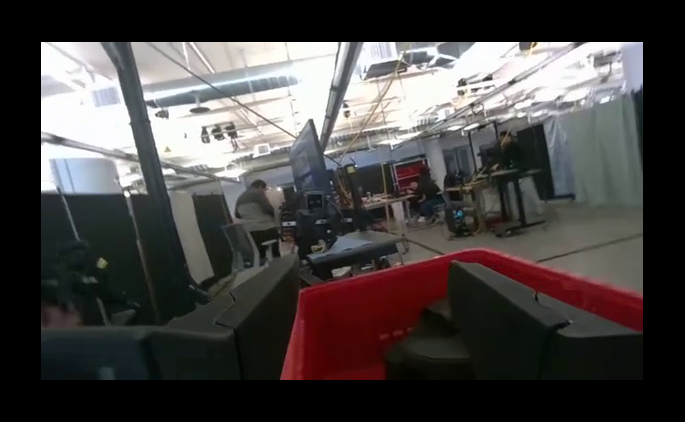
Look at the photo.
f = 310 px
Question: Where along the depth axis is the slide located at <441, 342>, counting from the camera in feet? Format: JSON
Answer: {"result_ft": 1.9}

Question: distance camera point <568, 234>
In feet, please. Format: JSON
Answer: {"result_ft": 12.8}

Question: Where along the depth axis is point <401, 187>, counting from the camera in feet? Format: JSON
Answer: {"result_ft": 19.5}

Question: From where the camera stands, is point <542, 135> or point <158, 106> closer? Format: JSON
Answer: {"result": "point <158, 106>"}

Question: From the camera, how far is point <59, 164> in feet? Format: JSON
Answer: {"result_ft": 10.2}

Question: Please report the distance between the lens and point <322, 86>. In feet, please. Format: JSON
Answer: {"result_ft": 12.2}

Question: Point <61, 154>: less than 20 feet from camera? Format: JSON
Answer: {"result": true}

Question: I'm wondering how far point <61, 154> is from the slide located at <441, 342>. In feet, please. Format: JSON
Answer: {"result_ft": 13.6}

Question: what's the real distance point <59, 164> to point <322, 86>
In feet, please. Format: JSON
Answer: {"result_ft": 9.6}

